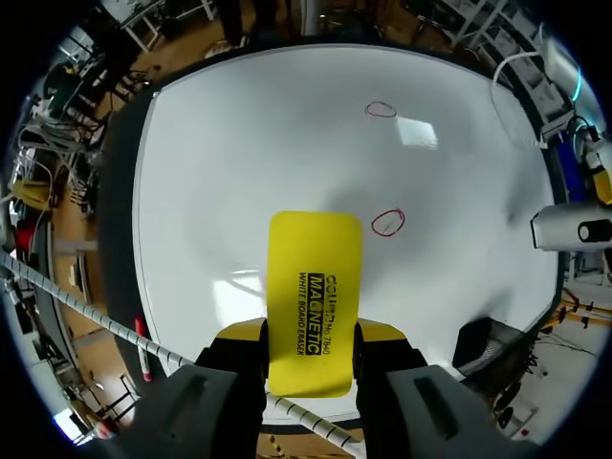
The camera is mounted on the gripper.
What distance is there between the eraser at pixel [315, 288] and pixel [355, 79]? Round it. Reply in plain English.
I'd say 28 centimetres.
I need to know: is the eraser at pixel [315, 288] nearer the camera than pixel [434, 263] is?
Yep
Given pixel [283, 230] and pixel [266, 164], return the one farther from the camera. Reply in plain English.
Pixel [266, 164] sits farther back.
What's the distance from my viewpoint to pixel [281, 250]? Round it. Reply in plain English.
Approximately 9 centimetres.
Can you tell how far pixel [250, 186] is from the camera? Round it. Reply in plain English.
Its depth is about 21 centimetres.
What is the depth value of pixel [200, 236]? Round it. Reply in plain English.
Somewhere near 21 centimetres.
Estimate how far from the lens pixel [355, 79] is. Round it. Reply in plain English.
Looks like 22 centimetres.
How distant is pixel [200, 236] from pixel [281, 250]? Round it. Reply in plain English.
Roughly 16 centimetres in a straight line.
